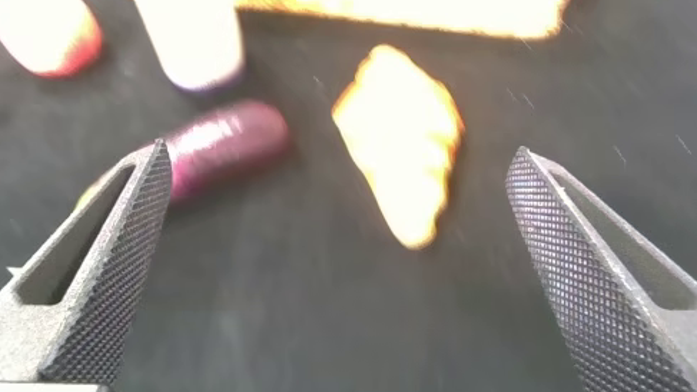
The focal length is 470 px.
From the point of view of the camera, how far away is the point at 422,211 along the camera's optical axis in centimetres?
30.7

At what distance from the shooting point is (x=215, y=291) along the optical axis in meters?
0.29

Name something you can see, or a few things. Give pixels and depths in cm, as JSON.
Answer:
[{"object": "eggplant", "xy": [231, 143], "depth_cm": 30.5}]

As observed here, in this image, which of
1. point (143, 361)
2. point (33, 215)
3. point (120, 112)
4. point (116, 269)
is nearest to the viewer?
point (116, 269)

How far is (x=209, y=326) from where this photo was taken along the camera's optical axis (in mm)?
285

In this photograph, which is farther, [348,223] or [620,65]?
[620,65]

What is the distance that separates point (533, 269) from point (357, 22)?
24.8cm

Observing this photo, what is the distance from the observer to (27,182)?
32.5cm

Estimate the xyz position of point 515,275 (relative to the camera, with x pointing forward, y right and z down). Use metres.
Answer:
(0.306, 0.105, 0.050)

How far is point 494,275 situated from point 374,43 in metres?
0.21

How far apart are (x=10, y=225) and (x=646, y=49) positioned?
510 millimetres

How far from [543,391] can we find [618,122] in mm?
207

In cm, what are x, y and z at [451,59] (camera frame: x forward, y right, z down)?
(38.9, 8.4, -11.3)

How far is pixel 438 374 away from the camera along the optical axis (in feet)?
0.91

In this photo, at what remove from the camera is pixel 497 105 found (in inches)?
14.50

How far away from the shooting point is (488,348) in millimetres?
285

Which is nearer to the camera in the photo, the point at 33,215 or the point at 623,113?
the point at 33,215

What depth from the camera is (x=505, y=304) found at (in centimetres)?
29.7
